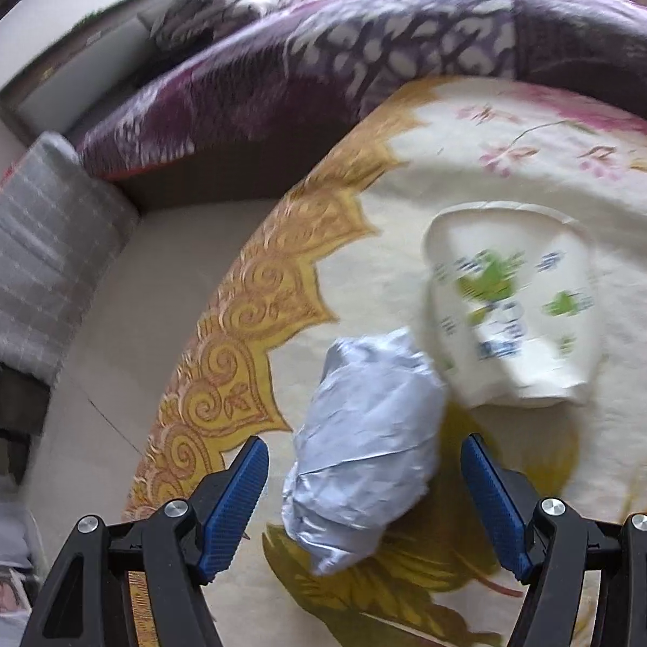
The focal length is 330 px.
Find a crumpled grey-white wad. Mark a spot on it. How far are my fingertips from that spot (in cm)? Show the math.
Where the fingertips would meet: at (364, 444), depth ≈ 13.1 cm
Crumpled grey-white wad: at (366, 459), depth ≈ 9.7 cm
Ahead = object depth − fingertip depth = 9.7 − 13.1 = -3.4 cm
Right of the fingertips ≈ 0.1 cm
Down from the fingertips ≈ -0.4 cm
Distance = √(ahead² + right² + down²) = √((-3.4)² + 0.1² + (-0.4)²) = 3.4 cm
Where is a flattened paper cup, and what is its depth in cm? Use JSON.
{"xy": [512, 308], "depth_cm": 11.1}
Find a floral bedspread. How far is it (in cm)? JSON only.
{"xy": [642, 270], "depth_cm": 13.2}
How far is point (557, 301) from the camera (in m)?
0.11
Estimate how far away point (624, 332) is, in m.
0.13
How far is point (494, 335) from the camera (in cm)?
10.9
